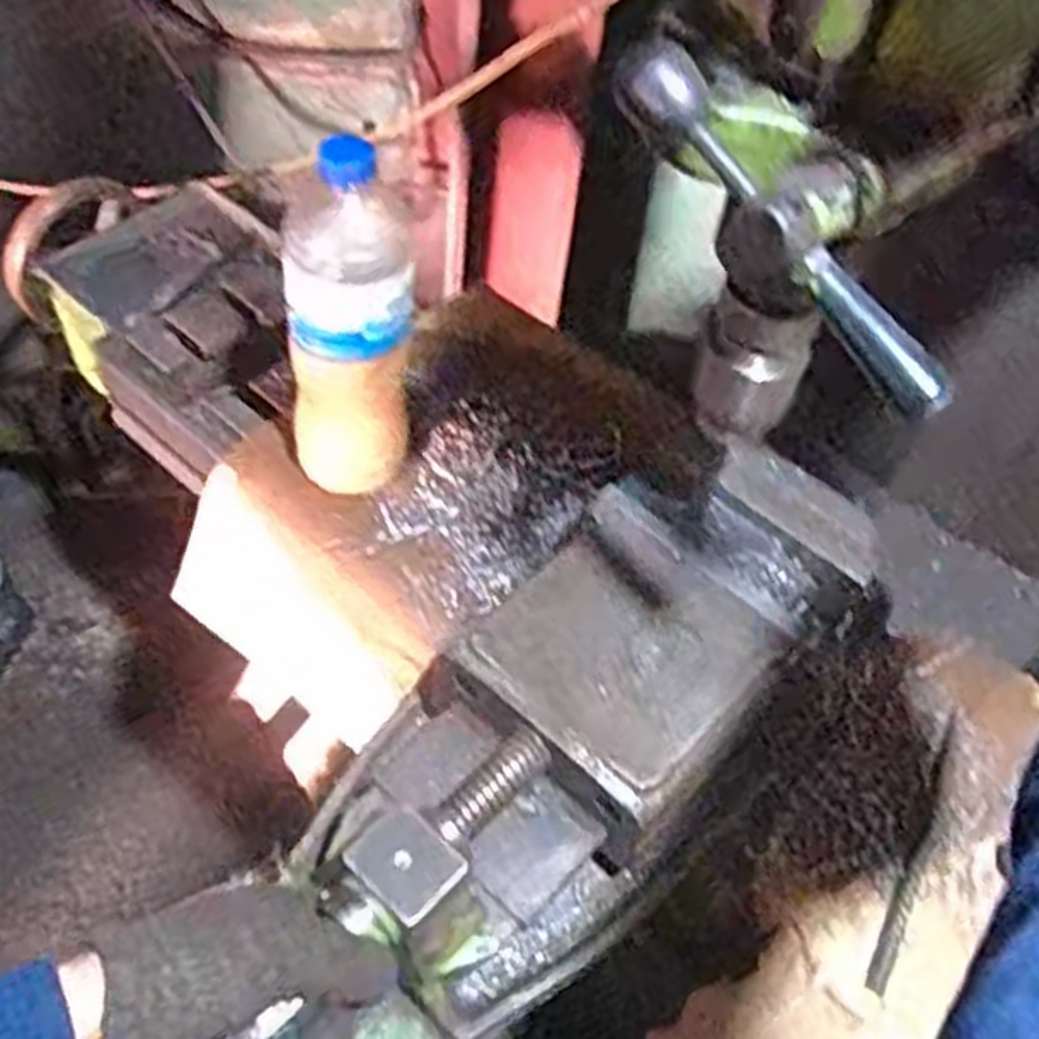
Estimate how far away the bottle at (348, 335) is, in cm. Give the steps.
Endpoints: (343, 133), (355, 494)
Actual size ~ 23.3 cm
Apparent size = sqrt((355 - 343)**2 + (494 - 133)**2) = 361 px
Focal length ~ 1100 px
Distance = focal length * actual size / apparent size = 1100 * 23.3 / 361 = 71.0 cm
